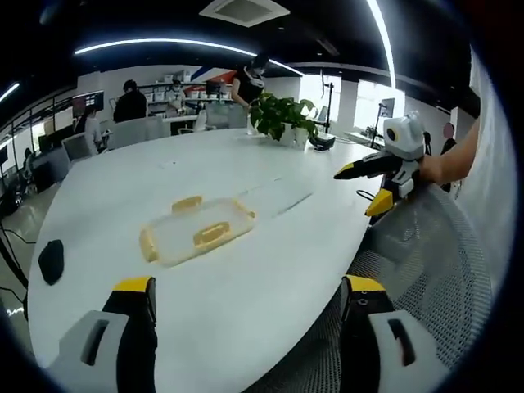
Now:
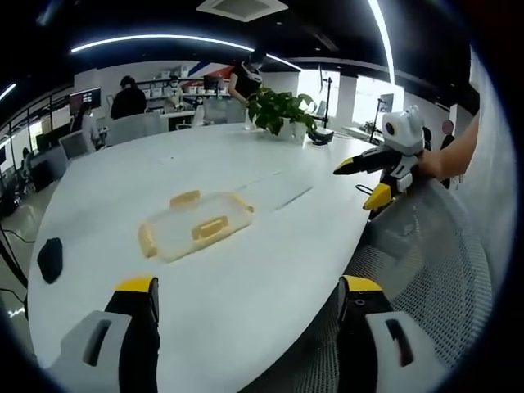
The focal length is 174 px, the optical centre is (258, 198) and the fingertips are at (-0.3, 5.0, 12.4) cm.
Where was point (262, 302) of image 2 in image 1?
[263, 307]
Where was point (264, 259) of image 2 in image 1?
[265, 264]
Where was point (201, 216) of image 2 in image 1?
[203, 222]
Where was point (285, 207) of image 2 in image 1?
[286, 212]
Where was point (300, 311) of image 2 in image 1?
[300, 315]
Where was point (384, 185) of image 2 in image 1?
[386, 191]
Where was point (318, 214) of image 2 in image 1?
[319, 219]
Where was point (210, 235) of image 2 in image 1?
[212, 240]
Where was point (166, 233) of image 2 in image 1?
[167, 238]
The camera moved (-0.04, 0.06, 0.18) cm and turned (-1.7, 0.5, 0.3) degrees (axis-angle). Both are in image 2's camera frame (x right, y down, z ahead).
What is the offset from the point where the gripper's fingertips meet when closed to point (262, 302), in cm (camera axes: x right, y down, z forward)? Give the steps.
Same point in image 1: (263, 307)
Lens distortion: too large to triangulate
Depth ≈ 17.2 cm
Right of the camera ≈ 0.4 cm
Down from the camera ≈ 11.8 cm
From the fingertips = (right, down, depth) − fingertips = (0.4, 11.8, 17.2) − (-0.3, 5.0, 12.4) = (0.7, 6.8, 4.8) cm
Between the fingers? no
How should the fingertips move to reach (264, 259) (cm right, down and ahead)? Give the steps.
Same point in image 1: (265, 264)
Lens distortion: small
Corrected for the turn = (265, 264) rotated by (1.7, -0.5, -0.3) degrees = (264, 258)
Disparity in y = 258 − 259 = -1 px, too small to triangulate
Depth ≈ 22.9 cm
Right of the camera ≈ 0.8 cm
Down from the camera ≈ 8.3 cm
From the fingertips = (right, down, depth) − fingertips = (0.8, 8.3, 22.9) − (-0.3, 5.0, 12.4) = (1.1, 3.3, 10.5) cm
Between the fingers? no
